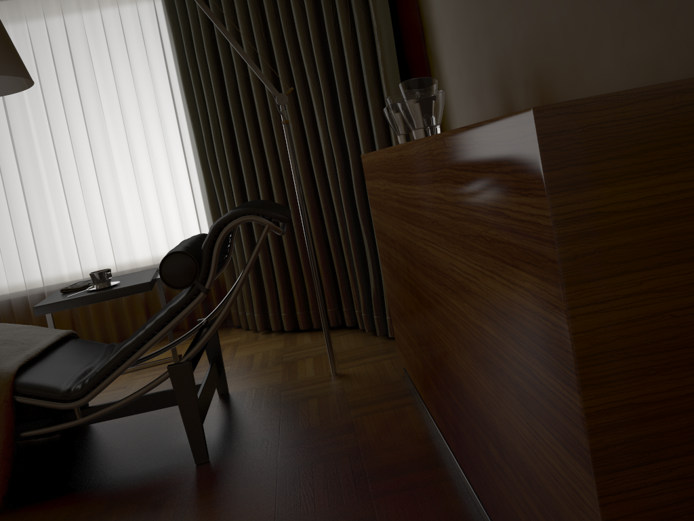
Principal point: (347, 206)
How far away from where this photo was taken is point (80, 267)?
12.1 feet

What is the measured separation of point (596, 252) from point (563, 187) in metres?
0.08

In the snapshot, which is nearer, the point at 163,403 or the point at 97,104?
the point at 163,403

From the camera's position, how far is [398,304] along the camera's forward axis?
2061 millimetres

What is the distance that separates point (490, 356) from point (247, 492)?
1050 millimetres

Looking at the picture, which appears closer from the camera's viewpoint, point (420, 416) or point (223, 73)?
point (420, 416)

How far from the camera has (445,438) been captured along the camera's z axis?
1.75 m

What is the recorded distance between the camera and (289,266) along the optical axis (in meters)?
3.30

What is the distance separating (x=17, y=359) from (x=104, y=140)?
190 centimetres

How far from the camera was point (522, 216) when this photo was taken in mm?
749

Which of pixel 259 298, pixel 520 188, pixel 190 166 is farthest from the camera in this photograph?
pixel 190 166

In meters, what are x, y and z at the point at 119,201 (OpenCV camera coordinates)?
(-1.40, -0.03, 3.68)

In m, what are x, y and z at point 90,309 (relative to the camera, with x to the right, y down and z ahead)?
(-1.59, 0.63, 3.70)

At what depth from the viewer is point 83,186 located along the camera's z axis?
365 centimetres

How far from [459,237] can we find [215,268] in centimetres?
110

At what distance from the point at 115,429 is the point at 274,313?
1148mm

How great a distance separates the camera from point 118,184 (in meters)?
3.67

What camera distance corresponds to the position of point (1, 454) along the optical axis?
1872 millimetres

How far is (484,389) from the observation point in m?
1.11

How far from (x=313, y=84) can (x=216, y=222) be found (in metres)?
1.25

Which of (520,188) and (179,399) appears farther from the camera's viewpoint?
(179,399)

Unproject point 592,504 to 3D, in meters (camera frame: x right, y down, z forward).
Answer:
(0.29, 0.35, 0.71)

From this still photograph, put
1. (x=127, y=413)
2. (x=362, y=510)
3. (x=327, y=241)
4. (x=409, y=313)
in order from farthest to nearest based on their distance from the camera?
(x=327, y=241)
(x=127, y=413)
(x=409, y=313)
(x=362, y=510)
